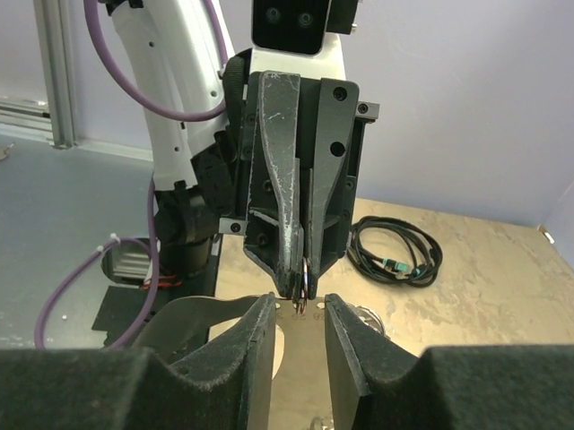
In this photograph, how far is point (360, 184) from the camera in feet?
2.68

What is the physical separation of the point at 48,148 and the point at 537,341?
34.49 inches

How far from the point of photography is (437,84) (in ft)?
2.27

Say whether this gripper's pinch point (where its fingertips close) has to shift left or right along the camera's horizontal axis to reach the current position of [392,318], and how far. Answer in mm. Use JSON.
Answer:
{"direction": "right", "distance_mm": 149}

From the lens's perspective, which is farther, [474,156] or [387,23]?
[474,156]

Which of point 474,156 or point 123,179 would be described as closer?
point 123,179

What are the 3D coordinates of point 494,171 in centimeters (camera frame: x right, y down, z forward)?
(44.2, -9.3, 80.6)

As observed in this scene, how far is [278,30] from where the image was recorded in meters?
0.22

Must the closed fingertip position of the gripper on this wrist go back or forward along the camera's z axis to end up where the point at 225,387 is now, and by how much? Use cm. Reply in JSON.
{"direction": "back", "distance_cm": 9.1}

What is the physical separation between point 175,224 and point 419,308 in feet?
1.25

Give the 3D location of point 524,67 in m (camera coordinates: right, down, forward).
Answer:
(0.426, -0.265, 0.676)

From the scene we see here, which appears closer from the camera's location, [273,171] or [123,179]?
[273,171]

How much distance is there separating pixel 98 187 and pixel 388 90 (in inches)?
20.59

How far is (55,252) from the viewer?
522mm

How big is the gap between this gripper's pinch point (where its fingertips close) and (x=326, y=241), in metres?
0.07

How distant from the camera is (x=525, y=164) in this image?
79.8 cm

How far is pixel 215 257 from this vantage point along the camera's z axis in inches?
22.79

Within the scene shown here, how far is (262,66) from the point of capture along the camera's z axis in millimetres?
225

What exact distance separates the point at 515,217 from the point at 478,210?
3.91 inches

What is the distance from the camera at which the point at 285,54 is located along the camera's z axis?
228 millimetres

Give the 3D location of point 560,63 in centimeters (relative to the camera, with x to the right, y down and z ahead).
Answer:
(49.1, -27.4, 67.3)

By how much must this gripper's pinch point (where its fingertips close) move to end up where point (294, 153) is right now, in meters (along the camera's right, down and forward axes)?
(-0.001, -0.058, 0.044)

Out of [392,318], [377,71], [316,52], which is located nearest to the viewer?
[316,52]

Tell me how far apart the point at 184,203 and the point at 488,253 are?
60.4cm

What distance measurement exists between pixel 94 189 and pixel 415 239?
55.5 cm

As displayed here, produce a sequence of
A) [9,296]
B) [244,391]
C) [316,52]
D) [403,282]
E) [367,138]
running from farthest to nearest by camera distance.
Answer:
[367,138], [403,282], [9,296], [316,52], [244,391]

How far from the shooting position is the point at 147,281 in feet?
1.65
